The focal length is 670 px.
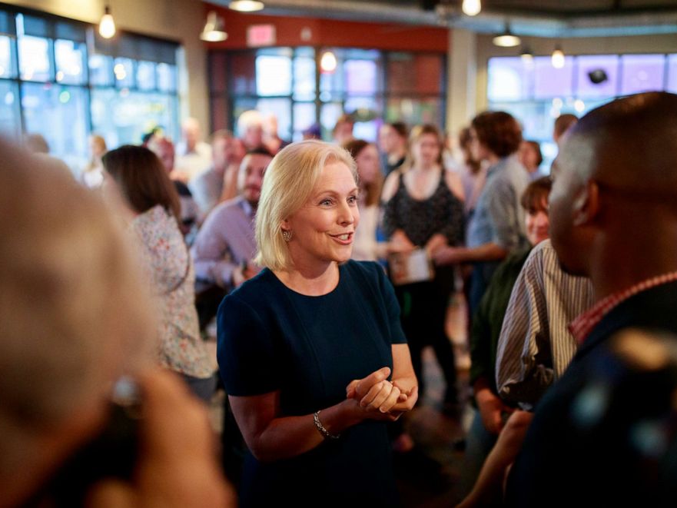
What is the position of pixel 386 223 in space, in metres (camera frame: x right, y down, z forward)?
(0.32, -0.21, 4.54)

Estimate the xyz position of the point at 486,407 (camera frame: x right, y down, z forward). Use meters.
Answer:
(0.49, 0.50, 2.19)

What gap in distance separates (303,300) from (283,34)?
1221cm

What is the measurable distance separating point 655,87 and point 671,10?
170 inches

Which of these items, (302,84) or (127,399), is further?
(302,84)

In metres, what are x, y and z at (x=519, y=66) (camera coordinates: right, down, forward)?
(4.07, -4.21, 14.99)

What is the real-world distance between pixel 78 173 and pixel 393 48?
13969 mm

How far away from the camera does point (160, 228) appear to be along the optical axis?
2.73m

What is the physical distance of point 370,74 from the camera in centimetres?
1391

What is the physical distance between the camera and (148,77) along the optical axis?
11365 millimetres

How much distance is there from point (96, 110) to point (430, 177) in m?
7.10

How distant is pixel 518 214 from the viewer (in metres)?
4.06

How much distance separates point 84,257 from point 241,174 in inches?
126

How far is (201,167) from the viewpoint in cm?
779

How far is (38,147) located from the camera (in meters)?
4.90

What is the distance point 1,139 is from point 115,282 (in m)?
0.15

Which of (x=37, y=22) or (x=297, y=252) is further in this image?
(x=37, y=22)

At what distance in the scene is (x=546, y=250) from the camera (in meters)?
1.64

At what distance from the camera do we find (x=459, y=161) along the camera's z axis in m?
8.95

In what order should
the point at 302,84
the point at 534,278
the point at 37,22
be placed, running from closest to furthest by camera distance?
the point at 534,278 → the point at 37,22 → the point at 302,84

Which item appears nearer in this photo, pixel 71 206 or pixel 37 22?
pixel 71 206

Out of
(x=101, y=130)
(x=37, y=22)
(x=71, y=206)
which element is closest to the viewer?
(x=71, y=206)

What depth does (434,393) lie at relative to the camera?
4793mm
